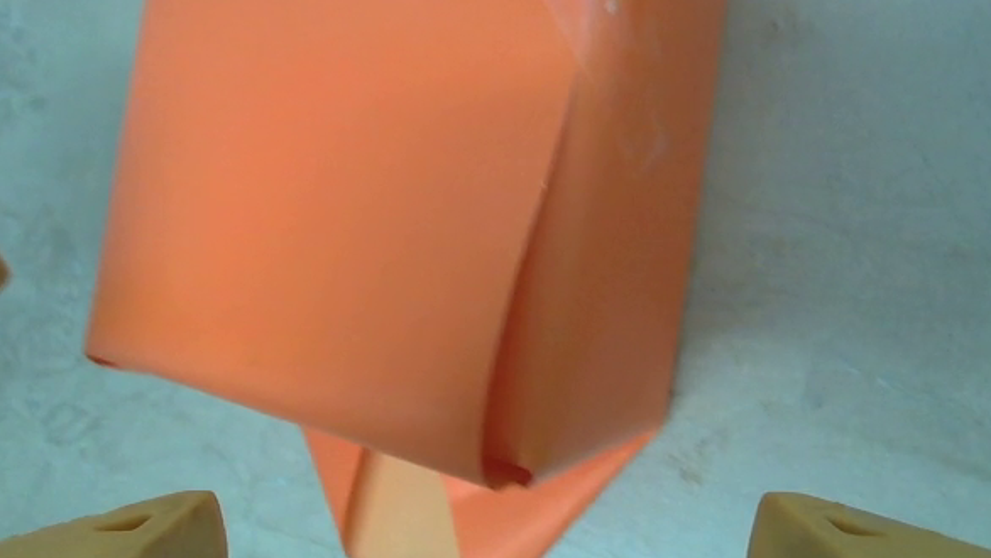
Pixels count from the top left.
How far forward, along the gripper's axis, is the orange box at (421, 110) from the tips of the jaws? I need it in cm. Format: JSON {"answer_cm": 6.3}
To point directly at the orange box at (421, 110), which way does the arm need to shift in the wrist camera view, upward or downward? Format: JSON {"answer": "up"}
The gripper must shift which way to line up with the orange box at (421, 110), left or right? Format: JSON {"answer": "left"}
